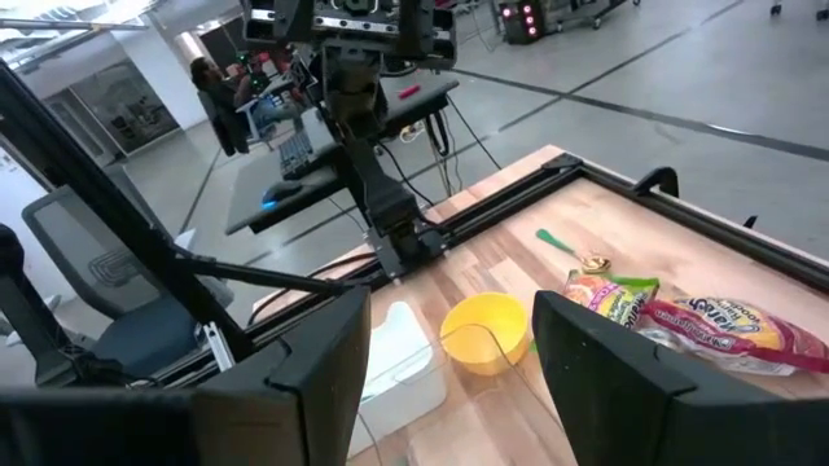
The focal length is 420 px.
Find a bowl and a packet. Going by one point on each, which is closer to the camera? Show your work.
Bowl: pixel (490, 317), depth ≈ 59.1 cm
Packet: pixel (614, 297), depth ≈ 51.8 cm
Depths: 51.8 < 59.1
Closer: packet
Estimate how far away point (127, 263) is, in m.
1.905
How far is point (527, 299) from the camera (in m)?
0.630
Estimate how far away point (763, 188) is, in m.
1.792
